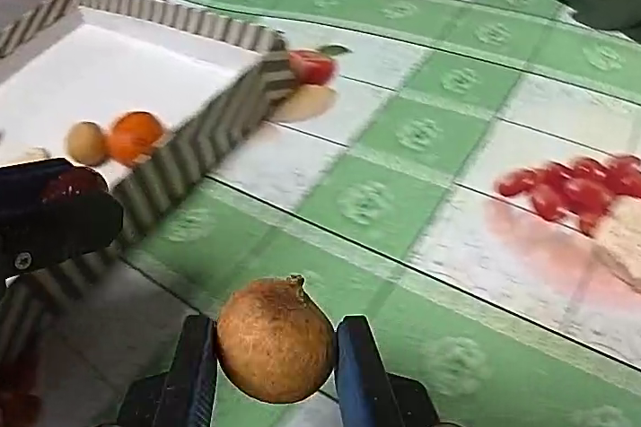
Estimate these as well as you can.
In reality, the small round brown fruit @ (x=272, y=335) is 2.4 centimetres wide.
In this image, the depth of the small round brown fruit @ (x=272, y=335) is roughly 10.9 centimetres.
